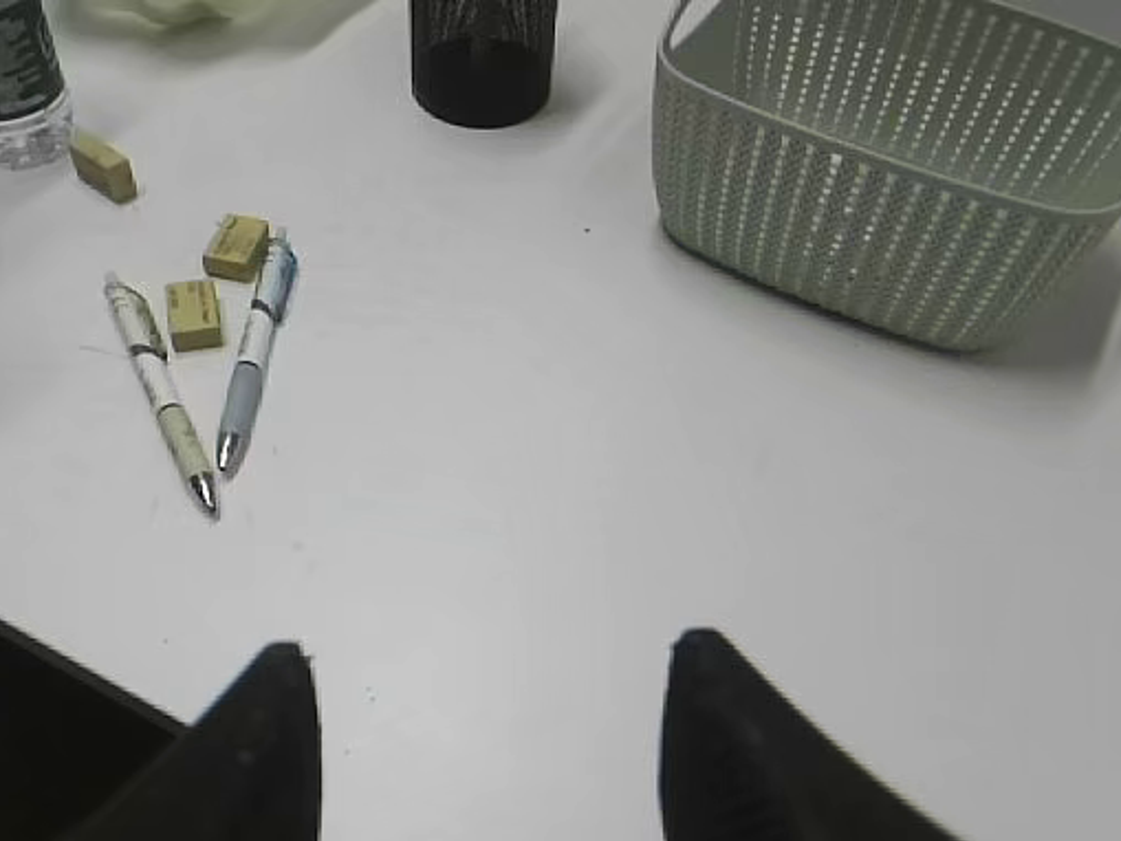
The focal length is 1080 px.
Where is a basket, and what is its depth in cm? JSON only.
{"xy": [939, 142], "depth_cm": 55.4}
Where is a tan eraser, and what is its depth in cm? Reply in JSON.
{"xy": [234, 254], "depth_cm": 49.0}
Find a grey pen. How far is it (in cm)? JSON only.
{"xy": [278, 269], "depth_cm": 48.8}
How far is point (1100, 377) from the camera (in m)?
0.481
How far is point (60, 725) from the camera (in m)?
1.101
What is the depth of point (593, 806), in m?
0.348
